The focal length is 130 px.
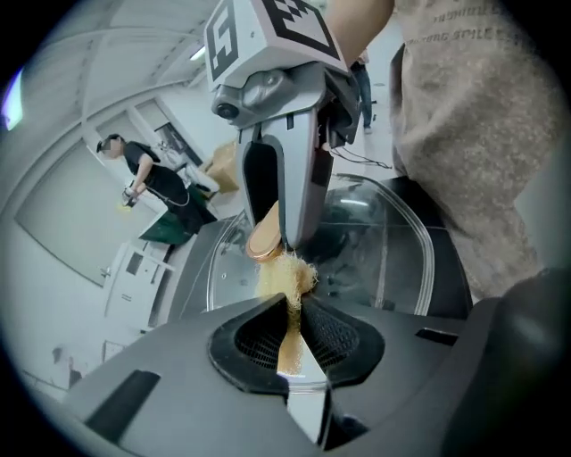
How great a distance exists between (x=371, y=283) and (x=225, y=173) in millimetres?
2290

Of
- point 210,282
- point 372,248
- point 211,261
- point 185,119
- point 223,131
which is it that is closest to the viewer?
point 372,248

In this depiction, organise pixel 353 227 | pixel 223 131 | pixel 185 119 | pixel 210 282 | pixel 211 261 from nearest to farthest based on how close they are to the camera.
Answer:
pixel 353 227 → pixel 210 282 → pixel 211 261 → pixel 185 119 → pixel 223 131

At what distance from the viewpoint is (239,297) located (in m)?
0.169

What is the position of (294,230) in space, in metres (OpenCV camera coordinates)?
(0.003, 0.002, 0.094)

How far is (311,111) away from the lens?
0.060 meters

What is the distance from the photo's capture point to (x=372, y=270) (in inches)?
4.92

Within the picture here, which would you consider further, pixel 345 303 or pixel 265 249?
pixel 265 249

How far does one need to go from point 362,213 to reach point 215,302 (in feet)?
0.803

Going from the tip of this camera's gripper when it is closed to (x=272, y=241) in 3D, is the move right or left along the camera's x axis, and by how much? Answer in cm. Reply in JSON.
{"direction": "left", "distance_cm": 2.2}

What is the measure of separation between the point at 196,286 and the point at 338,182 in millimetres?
318

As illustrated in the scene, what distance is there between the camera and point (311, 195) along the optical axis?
0.274ft

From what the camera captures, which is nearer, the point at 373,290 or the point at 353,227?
the point at 373,290

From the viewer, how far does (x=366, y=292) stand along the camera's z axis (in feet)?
0.384

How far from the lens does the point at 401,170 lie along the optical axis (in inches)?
6.48

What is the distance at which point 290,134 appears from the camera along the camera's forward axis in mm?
72

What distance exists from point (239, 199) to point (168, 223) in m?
1.129

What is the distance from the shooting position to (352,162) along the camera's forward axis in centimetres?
120.3

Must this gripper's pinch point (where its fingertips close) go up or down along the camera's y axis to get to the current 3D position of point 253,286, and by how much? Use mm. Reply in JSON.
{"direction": "down", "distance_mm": 28}

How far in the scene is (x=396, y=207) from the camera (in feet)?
0.483

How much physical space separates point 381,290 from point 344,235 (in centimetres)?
7.5

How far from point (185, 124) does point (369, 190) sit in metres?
4.272

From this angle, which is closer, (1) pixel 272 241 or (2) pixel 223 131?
(1) pixel 272 241

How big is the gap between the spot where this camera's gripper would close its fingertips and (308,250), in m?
0.065

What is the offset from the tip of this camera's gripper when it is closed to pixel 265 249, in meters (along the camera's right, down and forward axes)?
(-0.028, -0.036, -0.003)

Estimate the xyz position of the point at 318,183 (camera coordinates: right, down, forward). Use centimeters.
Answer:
(1.7, -2.8, 8.2)

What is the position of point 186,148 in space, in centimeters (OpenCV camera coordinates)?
(-267.0, -202.1, 265.7)
